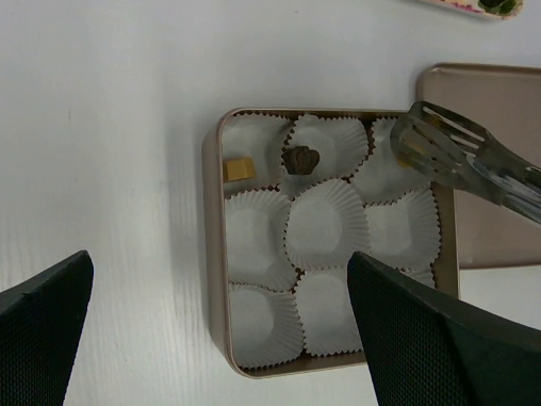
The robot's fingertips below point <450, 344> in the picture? No.
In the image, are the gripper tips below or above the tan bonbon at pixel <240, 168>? The gripper tips appear below the tan bonbon at pixel <240, 168> in the image.
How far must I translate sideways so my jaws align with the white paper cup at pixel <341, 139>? Estimate: 9.6 centimetres right.
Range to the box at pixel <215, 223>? Looks like 29.8 centimetres.
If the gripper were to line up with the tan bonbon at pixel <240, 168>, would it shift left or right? Looks like right.
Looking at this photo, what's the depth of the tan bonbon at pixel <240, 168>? Estimated at 30.9 centimetres.
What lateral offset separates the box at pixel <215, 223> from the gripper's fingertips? Maybe 0.5 centimetres left.
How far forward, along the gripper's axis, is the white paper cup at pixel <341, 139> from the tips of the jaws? Around 18.0 centimetres to go.
